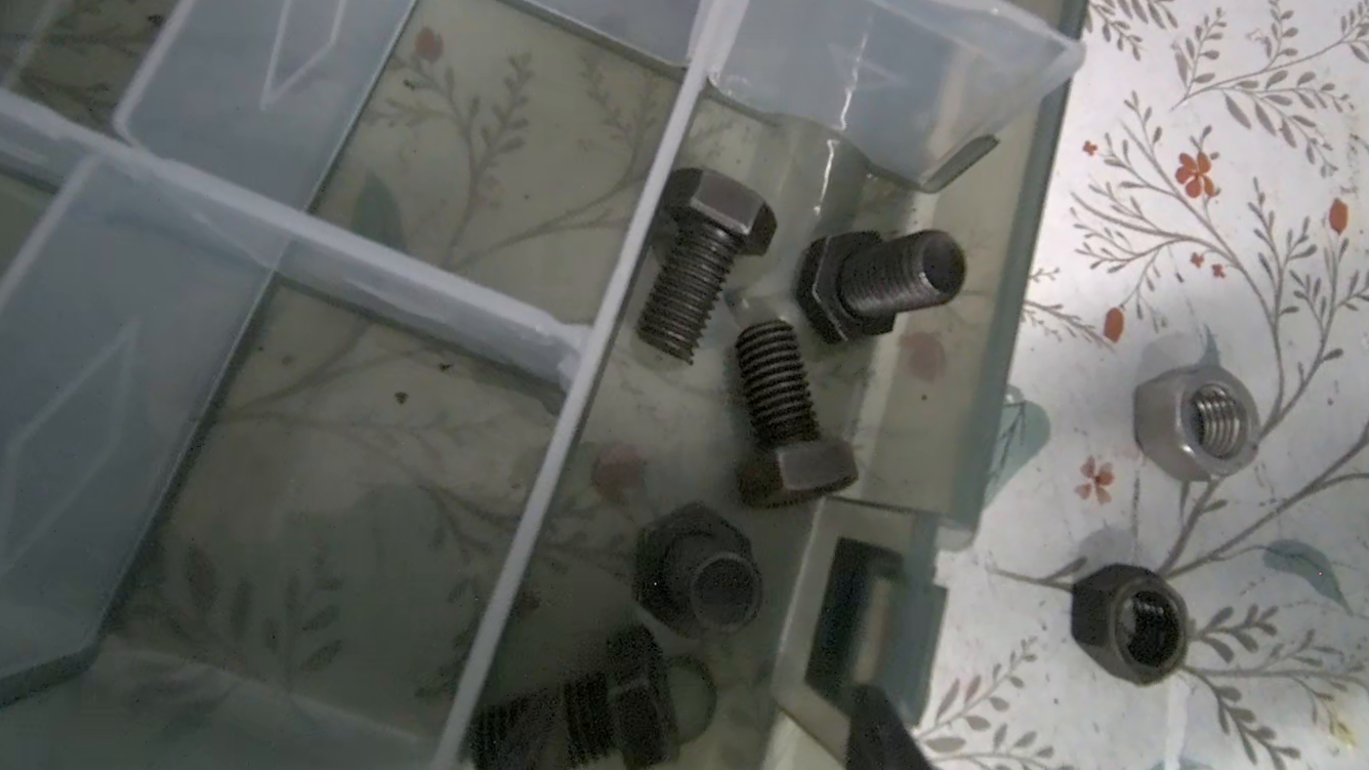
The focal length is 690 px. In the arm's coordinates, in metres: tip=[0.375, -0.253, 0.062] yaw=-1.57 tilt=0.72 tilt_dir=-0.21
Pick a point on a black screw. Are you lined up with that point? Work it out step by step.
Black screw: pixel (617, 716)
Going straight down, the gripper lands at: (672, 688)
Offset right in the image ≈ -0.010 m
Offset up in the image ≈ -0.004 m
Image right, in the arm's axes = (cos(yaw), sin(yaw)) = (cos(-1.57), sin(-1.57)) = (0.001, -1.000)
Image up, in the arm's axes = (-sin(yaw), cos(yaw)) = (1.000, 0.001)
Move = offset right × image right + offset up × image up = -0.010 × (0.001, -1.000) + (-0.004) × (1.000, 0.001) = (-0.004, 0.010) m
New position = tip + move = (0.375, -0.253) + (-0.004, 0.010) = (0.371, -0.243) m
Length of the move = √((-0.004)² + 0.010²) = 0.011 m
Lined up (within 0.02 m)? 0.011 < 0.02, so yes
